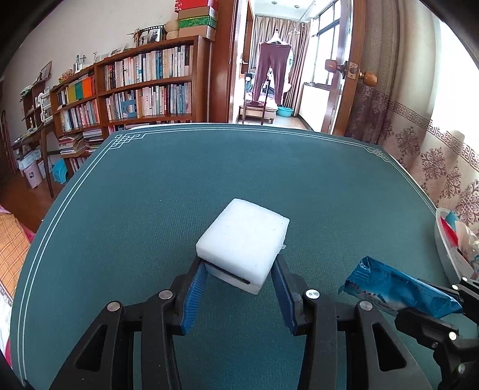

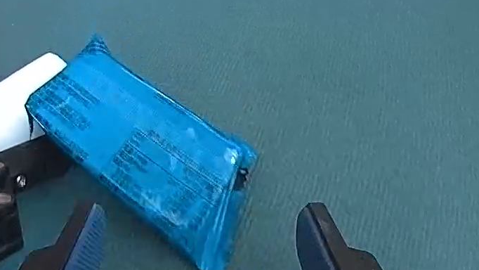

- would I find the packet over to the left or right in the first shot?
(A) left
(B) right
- B
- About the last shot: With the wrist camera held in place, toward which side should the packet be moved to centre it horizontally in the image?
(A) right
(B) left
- A
